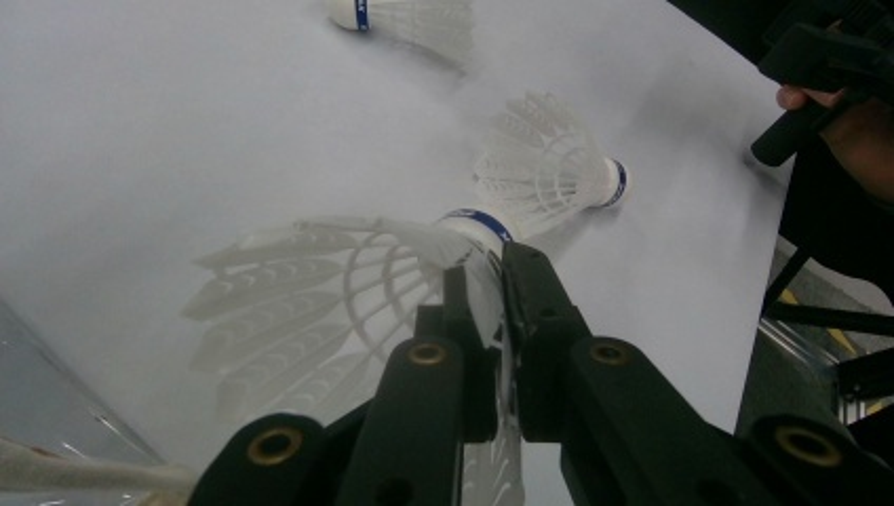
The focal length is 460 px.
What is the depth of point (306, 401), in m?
0.148
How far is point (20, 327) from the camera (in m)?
0.135
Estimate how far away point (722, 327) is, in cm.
23.3
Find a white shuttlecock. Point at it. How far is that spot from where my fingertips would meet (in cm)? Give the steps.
Where the fingertips would meet: pixel (486, 283), depth ≈ 11.4 cm
White shuttlecock: pixel (547, 176), depth ≈ 23.0 cm
Forward = object depth - fingertip depth = 23.0 - 11.4 = 11.6 cm
Right of the fingertips ≈ 4.0 cm
Down from the fingertips ≈ -4.6 cm
Distance = √(forward² + right² + down²) = √(11.6² + 4.0² + (-4.6)²) = 13.1 cm
